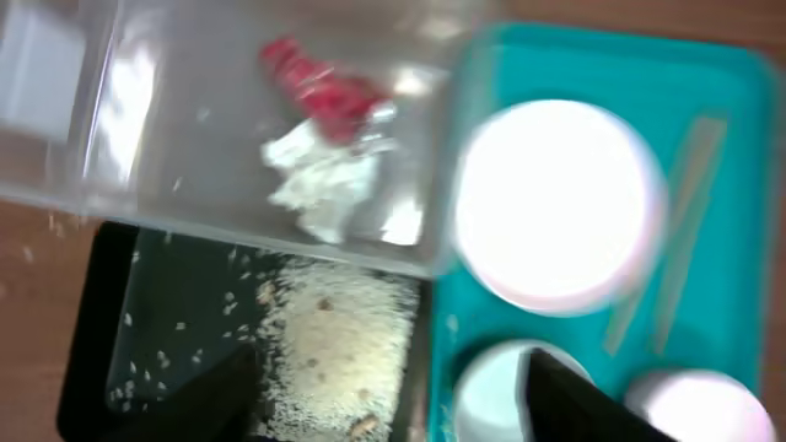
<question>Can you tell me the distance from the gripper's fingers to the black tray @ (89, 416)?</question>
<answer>That's about 36.2 cm.</answer>
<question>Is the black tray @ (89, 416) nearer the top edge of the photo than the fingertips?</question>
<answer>No.</answer>
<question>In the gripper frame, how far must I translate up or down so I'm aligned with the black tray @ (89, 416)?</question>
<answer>You'd move 21.4 cm down.</answer>
